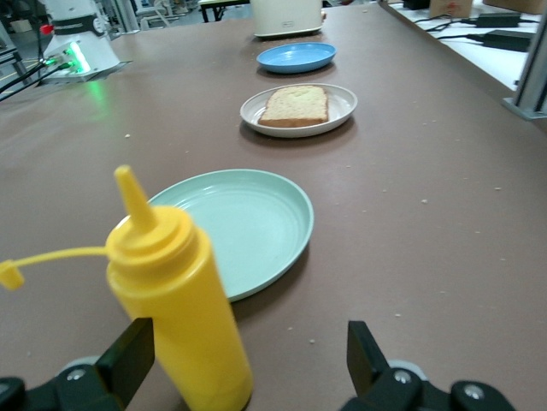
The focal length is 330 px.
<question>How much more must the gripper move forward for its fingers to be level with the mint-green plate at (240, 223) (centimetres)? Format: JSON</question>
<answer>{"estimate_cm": 20.4}</answer>
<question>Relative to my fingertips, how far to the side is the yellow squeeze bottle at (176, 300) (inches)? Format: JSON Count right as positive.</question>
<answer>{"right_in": -1.2}</answer>
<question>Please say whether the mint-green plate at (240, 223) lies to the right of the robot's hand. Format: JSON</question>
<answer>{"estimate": false}</answer>
